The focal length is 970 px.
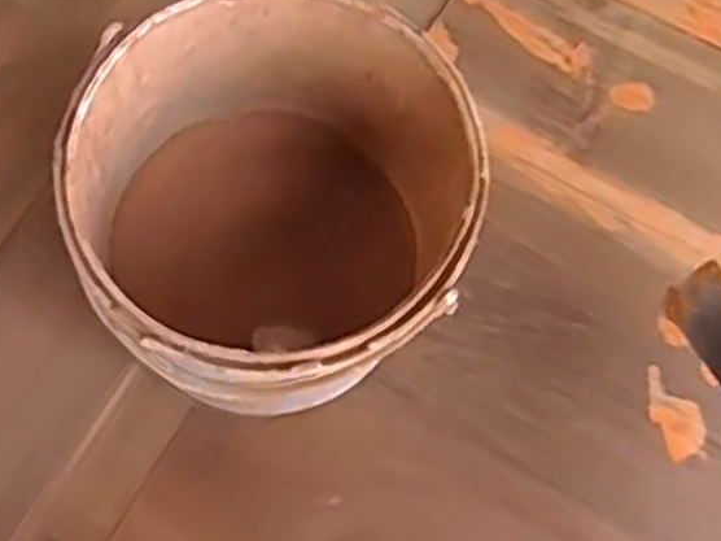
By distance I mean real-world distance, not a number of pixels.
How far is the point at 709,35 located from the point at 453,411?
309 millimetres

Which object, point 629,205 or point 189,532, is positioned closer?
point 189,532

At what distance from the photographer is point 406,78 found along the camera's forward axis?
0.51 meters

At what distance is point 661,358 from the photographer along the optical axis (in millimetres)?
595

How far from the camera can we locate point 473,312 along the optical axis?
588mm

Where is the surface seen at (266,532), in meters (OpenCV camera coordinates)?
(-0.054, 0.147, 0.561)

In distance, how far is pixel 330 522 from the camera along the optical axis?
565mm

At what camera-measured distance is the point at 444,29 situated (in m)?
0.64

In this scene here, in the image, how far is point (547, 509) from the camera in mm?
571

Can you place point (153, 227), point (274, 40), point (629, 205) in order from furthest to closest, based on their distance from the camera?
point (629, 205) → point (153, 227) → point (274, 40)

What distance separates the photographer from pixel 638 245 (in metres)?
0.61

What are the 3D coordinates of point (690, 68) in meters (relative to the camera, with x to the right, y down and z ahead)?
(0.215, -0.134, 0.653)

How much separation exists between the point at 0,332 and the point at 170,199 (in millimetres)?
134

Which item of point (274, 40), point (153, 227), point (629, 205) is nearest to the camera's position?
point (274, 40)

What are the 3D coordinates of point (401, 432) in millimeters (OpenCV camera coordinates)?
(22, 92, 573)

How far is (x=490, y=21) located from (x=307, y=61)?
0.20 metres

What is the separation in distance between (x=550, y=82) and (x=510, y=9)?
0.06 m

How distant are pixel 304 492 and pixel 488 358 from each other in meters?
0.13

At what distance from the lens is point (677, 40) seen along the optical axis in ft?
2.16

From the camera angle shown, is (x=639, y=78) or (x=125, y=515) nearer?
(x=125, y=515)

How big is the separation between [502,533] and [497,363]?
0.306 feet

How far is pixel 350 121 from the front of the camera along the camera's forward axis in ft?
1.84

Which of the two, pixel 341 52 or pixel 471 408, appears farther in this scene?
pixel 471 408
